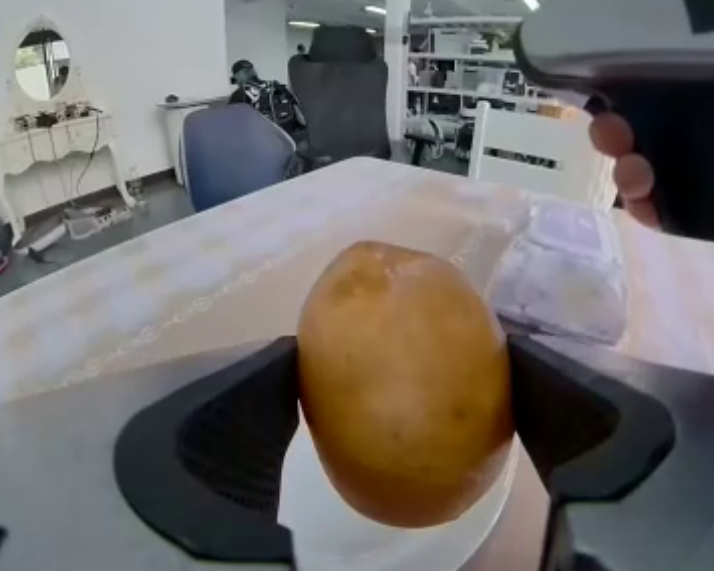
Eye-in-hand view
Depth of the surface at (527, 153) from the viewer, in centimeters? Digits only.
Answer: 59.1
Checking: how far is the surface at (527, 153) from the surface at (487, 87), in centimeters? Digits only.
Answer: 285.4
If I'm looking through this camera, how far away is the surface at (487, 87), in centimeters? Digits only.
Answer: 257.9
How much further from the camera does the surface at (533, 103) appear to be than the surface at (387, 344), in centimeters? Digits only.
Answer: 231.4
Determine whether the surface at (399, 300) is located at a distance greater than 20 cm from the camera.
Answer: nope
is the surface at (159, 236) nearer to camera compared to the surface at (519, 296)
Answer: nope
